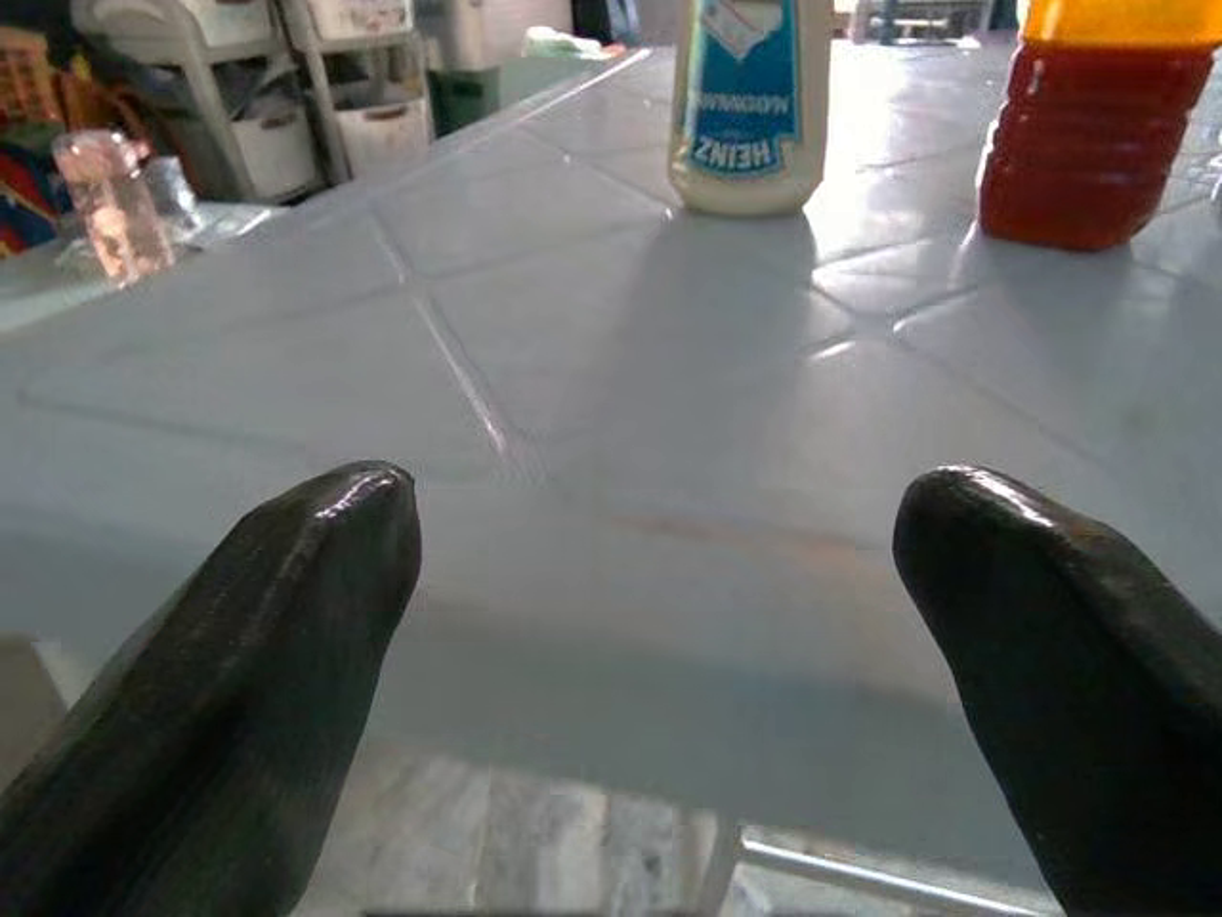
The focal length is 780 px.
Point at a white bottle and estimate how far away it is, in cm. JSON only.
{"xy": [749, 100], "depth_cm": 26.7}
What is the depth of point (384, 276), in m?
0.252
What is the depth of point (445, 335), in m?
0.213
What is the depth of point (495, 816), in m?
0.870
